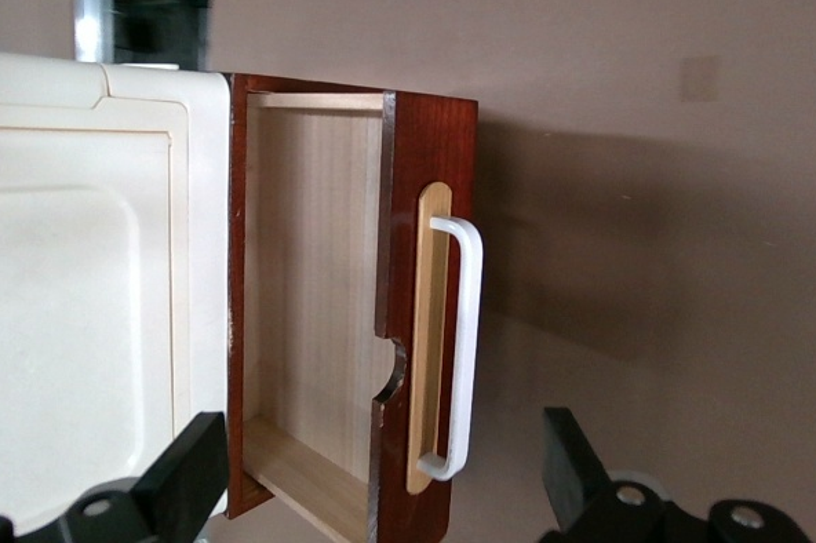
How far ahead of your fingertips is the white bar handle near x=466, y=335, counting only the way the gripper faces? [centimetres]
14.5 centimetres
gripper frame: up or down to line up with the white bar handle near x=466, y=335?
down
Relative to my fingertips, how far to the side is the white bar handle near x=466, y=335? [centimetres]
4.0 centimetres right
